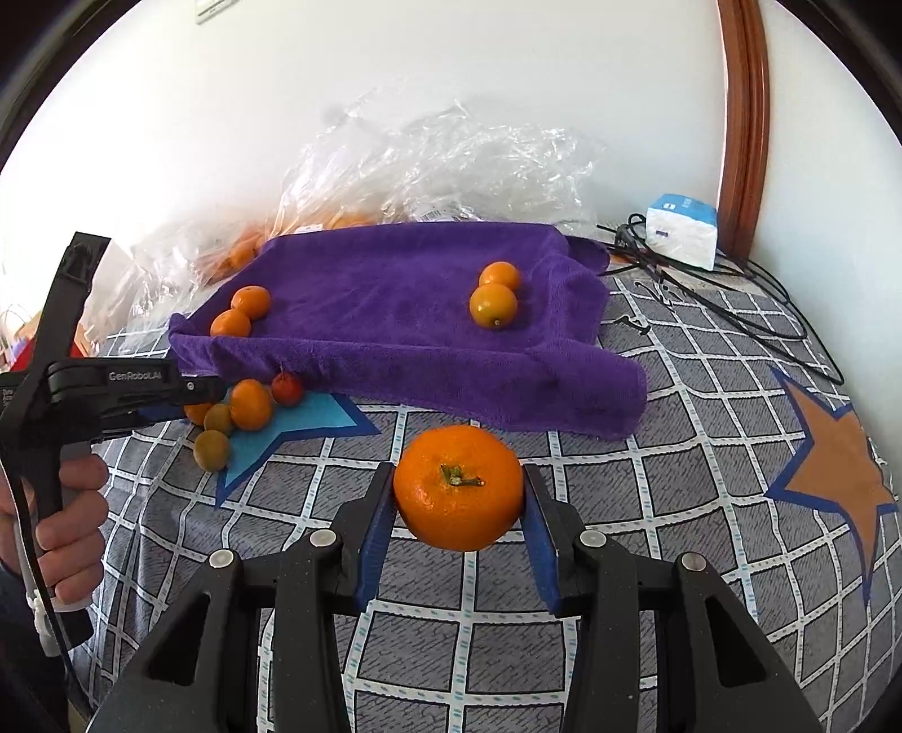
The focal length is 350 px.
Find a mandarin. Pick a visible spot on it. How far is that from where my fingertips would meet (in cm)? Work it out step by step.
Where the fingertips would meet: at (460, 480), depth ≈ 12.9 cm
Mandarin: at (460, 488), depth ≈ 9.1 cm
Forward = object depth - fingertip depth = 9.1 - 12.9 = -3.8 cm
Right of the fingertips ≈ 0.0 cm
Down from the fingertips ≈ -0.8 cm
Straight-line distance = sqrt(forward^2 + right^2 + down^2) = sqrt((-3.8)^2 + 0.0^2 + (-0.8)^2) = 3.9 cm
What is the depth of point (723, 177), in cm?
35.8
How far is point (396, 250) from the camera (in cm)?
34.8
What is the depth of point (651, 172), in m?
0.388
